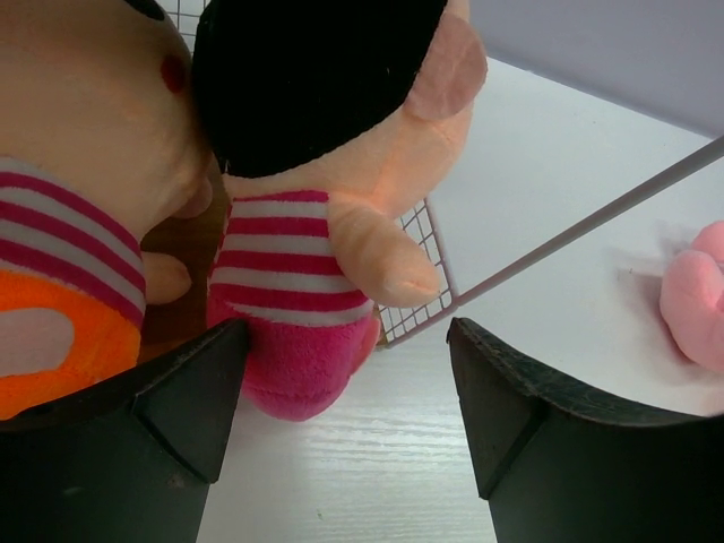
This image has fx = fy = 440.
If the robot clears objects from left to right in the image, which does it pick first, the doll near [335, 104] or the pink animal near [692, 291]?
The doll.
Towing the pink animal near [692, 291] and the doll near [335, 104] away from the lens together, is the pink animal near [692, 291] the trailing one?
No.
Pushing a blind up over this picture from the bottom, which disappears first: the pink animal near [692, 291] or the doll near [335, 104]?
The pink animal.
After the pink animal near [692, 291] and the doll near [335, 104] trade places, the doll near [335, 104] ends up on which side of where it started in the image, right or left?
Right.
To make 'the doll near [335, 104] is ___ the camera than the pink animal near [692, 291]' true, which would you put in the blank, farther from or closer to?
Closer to.
